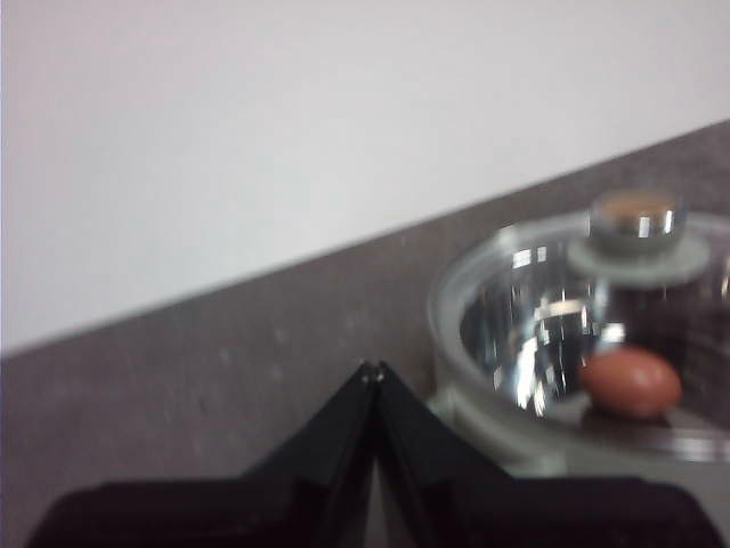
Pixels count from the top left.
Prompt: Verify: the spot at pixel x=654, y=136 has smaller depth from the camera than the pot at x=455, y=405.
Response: No

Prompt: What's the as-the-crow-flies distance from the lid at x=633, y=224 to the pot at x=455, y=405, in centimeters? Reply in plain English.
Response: distance from the lid at x=633, y=224 to the pot at x=455, y=405 is roughly 12.9 centimetres

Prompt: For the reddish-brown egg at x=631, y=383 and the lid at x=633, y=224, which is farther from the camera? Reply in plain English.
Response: Of the reddish-brown egg at x=631, y=383 and the lid at x=633, y=224, the one with the larger depth is the reddish-brown egg.

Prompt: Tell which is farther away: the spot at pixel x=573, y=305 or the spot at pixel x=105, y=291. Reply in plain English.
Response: Between the spot at pixel x=105, y=291 and the spot at pixel x=573, y=305, the one that lies farther from the camera is the spot at pixel x=105, y=291.

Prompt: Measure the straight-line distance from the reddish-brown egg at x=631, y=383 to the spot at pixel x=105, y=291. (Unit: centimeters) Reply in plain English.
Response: The distance from the reddish-brown egg at x=631, y=383 to the spot at pixel x=105, y=291 is 64.1 centimetres.

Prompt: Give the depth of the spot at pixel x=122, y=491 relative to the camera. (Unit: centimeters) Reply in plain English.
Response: Along the camera's viewing axis, the spot at pixel x=122, y=491 is 5.6 centimetres out.

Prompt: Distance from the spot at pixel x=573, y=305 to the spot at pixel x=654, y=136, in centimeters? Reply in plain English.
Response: The spot at pixel x=654, y=136 and the spot at pixel x=573, y=305 are 73.6 centimetres apart.

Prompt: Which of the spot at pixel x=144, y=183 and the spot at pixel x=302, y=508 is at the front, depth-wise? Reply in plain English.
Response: Depth-wise, of the spot at pixel x=144, y=183 and the spot at pixel x=302, y=508, the nearer is the spot at pixel x=302, y=508.

